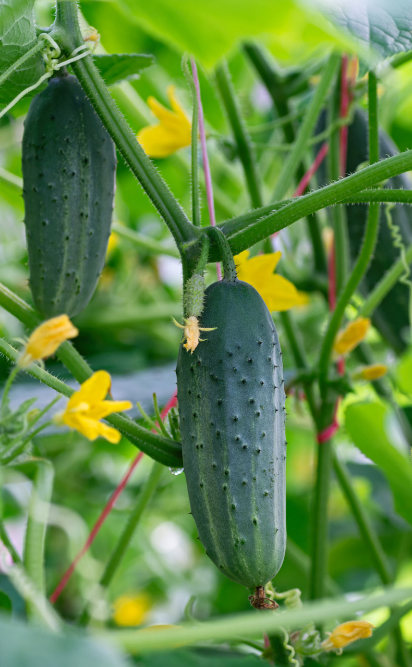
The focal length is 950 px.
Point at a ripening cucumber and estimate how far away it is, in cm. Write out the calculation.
Location: (235, 433)
Edge pixels: (227, 281), (245, 585)
Size in the image = √((245 − 227)² + (585 − 281)²) = 305 px
Physical size ≈ 10.8 cm
Distance from the camera = focal length × physical size ÷ size in the image = 950 × 10.8 ÷ 305 = 33.6 cm
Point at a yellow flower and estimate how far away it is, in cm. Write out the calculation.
Location: (166, 128)
Edge pixels: (157, 157), (174, 87)
Size in the image = √((174 − 157)² + (157 − 87)²) = 72 px
Physical size ≈ 3.5 cm
Distance from the camera = focal length × physical size ÷ size in the image = 950 × 3.5 ÷ 72 = 46.2 cm
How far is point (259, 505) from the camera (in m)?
0.336
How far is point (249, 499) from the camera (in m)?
0.335
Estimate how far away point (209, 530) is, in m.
0.336
